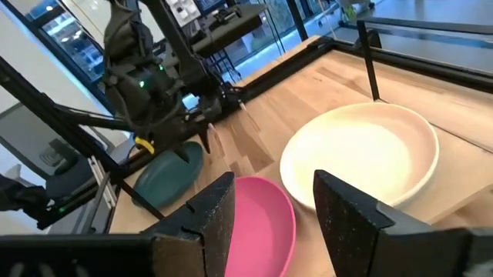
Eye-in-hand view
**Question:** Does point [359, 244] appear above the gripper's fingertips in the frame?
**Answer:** no

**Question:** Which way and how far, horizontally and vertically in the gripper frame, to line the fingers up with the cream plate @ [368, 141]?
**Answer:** 0.154 m right and 0.071 m down

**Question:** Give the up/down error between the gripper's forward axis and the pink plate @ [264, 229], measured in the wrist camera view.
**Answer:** 0.170 m down

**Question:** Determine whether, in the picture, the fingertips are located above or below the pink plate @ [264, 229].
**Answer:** above

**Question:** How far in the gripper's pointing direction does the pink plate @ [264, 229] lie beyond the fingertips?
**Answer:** ~0.169 m

